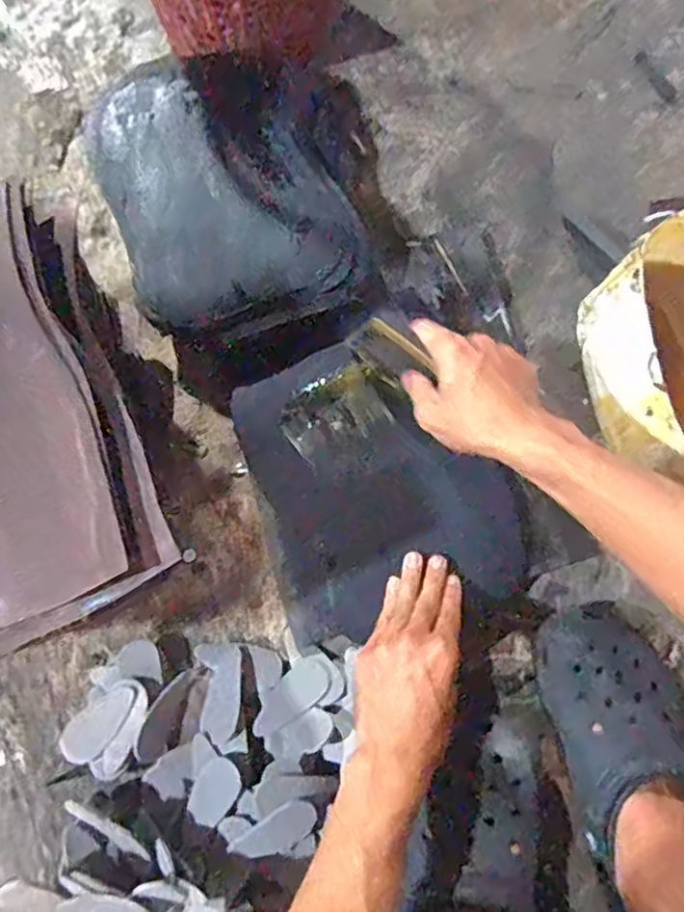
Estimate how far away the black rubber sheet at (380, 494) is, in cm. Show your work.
Edges: (347, 347), (347, 639)
Actual size ≈ 25.6 cm
Apparent size = 639 − 347 = 292 px
Focal length ≈ 650 px
Depth = focal length × actual size / apparent size = 650 × 25.6 / 292 = 57.0 cm
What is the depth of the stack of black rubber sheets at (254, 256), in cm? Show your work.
Edges: (227, 55), (227, 414)
Actual size ≈ 33.0 cm
Apparent size = 414 − 55 = 359 px
Depth = focal length × actual size / apparent size = 650 × 33.0 / 359 = 59.7 cm
